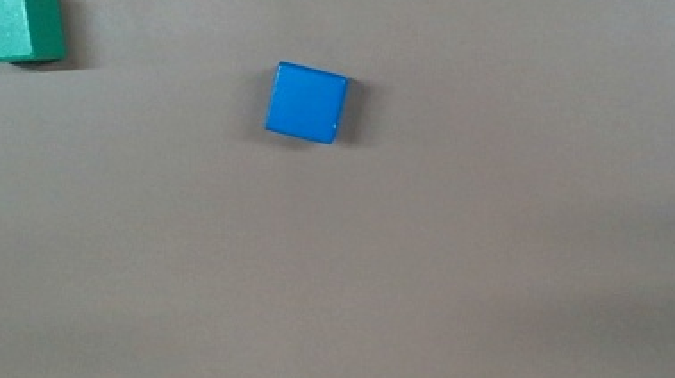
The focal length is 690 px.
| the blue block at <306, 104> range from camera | 46.4 cm |
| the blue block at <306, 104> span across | 4.8 cm |
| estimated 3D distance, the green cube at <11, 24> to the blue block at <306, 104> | 22.0 cm |
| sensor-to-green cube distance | 48.5 cm |
